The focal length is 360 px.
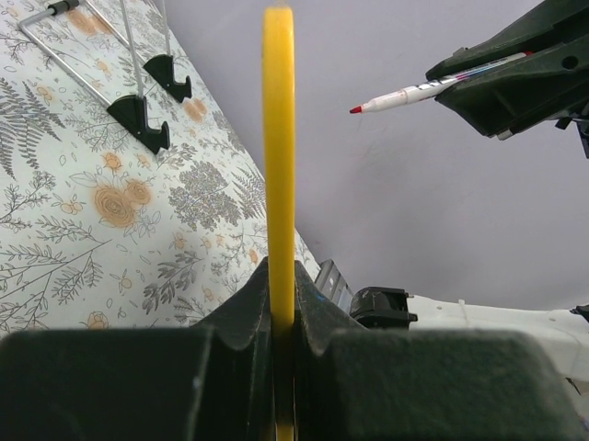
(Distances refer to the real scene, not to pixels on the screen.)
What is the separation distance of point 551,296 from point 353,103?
20.18 inches

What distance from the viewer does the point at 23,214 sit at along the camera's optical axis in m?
0.26

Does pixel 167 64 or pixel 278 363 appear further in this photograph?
pixel 167 64

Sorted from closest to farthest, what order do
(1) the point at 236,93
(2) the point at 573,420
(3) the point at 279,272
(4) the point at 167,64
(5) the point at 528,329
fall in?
(2) the point at 573,420, (3) the point at 279,272, (5) the point at 528,329, (4) the point at 167,64, (1) the point at 236,93

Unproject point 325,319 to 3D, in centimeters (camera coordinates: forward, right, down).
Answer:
(8.6, 0.9, 2.3)

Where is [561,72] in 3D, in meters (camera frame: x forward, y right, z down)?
(0.215, 0.166, -0.092)

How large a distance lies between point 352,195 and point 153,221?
42.6cm

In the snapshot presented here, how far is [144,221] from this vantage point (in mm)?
358

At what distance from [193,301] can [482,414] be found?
35.5 cm

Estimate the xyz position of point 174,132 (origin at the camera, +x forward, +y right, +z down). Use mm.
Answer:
(489, -153, -124)

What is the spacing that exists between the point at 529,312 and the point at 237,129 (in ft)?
1.85

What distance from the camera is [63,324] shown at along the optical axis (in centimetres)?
24.3

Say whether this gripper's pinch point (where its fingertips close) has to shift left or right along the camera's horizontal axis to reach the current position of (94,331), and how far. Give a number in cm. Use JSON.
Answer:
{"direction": "left", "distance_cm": 1.7}

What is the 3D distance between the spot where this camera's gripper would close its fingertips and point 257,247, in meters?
0.38

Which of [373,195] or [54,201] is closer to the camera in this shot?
[54,201]

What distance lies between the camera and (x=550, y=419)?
0.095 ft

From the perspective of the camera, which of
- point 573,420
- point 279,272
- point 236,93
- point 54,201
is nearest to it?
point 573,420

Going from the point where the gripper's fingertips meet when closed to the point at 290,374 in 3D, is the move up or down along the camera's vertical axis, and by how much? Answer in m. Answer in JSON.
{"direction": "down", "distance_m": 0.021}

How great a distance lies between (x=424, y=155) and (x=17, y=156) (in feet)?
1.93

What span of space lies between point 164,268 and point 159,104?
260mm

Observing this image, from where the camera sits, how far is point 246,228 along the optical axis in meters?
0.53

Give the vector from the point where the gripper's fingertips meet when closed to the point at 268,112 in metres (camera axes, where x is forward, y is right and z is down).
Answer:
(-0.085, -0.002, -0.038)

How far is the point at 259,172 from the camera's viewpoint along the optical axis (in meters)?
0.71

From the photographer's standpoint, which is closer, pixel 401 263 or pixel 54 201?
pixel 54 201

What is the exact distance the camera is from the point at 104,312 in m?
0.27

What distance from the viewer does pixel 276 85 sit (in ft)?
0.21

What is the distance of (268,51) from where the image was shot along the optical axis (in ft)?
0.21
